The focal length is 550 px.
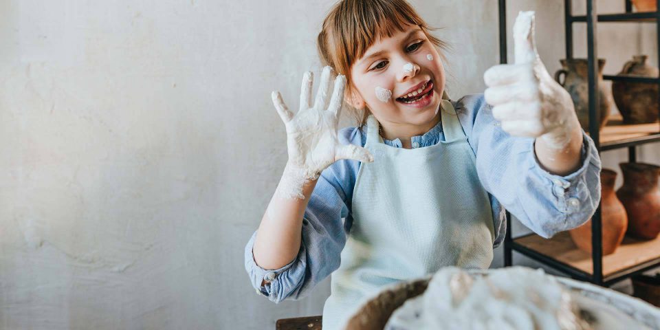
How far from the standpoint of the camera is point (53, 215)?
1.46 metres

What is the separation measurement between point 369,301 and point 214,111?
116 cm

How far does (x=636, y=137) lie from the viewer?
1694 millimetres

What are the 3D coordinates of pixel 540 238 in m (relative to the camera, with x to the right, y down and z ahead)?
(0.76, 0.27, 1.96)

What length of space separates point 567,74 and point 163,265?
1.40 meters

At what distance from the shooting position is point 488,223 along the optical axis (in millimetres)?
1013

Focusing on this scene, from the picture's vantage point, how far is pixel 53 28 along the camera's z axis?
4.58 ft

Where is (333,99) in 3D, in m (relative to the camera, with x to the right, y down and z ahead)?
(0.01, -0.10, 0.85)

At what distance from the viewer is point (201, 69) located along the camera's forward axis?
152 cm

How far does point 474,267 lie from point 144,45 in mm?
1034

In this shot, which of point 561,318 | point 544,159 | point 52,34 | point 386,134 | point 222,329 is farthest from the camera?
point 222,329

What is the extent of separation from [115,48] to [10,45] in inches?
9.7

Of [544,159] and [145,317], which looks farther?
[145,317]

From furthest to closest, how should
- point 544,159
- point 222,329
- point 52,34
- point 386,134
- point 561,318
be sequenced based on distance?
point 222,329 > point 52,34 > point 386,134 > point 544,159 > point 561,318

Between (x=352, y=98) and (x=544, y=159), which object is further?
(x=352, y=98)

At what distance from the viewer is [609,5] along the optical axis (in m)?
2.06

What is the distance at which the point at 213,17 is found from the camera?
151 cm

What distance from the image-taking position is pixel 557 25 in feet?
6.40

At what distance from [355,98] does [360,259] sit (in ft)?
1.00

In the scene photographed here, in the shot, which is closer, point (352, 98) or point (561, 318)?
point (561, 318)

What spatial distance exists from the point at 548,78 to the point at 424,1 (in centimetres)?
119

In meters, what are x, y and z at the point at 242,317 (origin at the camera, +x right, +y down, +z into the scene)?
(-0.27, 0.48, 1.69)

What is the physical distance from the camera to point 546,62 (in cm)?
196
